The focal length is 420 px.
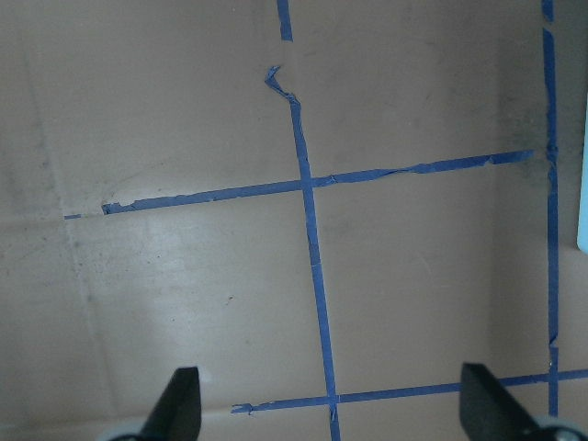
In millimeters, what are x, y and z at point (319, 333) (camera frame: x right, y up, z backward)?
(21, -125, -455)

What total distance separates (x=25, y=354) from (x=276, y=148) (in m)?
0.362

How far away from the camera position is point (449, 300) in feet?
1.453

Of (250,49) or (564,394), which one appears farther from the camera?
(564,394)

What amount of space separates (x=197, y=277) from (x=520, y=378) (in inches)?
14.35

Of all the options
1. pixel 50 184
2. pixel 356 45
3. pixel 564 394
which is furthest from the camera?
pixel 564 394

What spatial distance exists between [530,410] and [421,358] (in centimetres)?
13.8

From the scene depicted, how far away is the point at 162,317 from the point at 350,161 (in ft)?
0.849

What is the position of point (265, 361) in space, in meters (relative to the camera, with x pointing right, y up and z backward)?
(-0.037, -0.157, -0.463)

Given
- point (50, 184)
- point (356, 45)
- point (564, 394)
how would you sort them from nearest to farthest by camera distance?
point (356, 45)
point (50, 184)
point (564, 394)

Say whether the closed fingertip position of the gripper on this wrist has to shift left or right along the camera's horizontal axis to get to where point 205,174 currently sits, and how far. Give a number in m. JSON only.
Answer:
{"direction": "left", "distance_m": 0.105}

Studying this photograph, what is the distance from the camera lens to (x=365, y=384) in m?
0.466

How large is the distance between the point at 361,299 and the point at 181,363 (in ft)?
0.688

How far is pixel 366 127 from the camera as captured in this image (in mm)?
409

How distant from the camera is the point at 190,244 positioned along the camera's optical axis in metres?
0.439

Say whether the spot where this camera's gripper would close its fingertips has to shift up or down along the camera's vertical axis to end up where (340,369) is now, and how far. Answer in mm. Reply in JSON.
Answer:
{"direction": "down", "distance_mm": 106}

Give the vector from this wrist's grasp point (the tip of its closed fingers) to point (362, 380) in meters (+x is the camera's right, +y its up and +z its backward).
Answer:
(0.058, -0.119, -0.305)

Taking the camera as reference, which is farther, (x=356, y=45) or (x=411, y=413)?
(x=411, y=413)

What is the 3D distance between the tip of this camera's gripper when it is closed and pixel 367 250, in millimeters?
282

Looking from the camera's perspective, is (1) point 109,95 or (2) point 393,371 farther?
(2) point 393,371

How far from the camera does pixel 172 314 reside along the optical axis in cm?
45.5

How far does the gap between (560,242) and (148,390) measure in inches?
18.39

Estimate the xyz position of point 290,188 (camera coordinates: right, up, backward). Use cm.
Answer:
(-0.9, 2.9, -42.4)

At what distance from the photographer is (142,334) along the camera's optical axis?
18.15 inches

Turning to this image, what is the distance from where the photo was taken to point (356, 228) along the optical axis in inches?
16.92

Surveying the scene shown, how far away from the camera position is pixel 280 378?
467 millimetres

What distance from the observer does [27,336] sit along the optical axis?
18.34 inches
